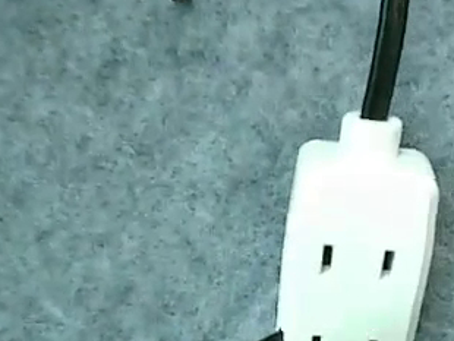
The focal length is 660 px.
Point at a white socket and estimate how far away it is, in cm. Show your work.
Location: (359, 253)
Endpoints: (285, 238), (430, 256)
Apparent size = sqrt((430 - 285)**2 + (256 - 238)**2) = 146 px
Real size ~ 2.9 cm
Distance from the camera = focal length * real size / apparent size = 660 * 2.9 / 146 = 13.1 cm
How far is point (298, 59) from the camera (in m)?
0.14
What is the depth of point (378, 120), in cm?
12.6
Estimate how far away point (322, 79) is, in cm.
14.6
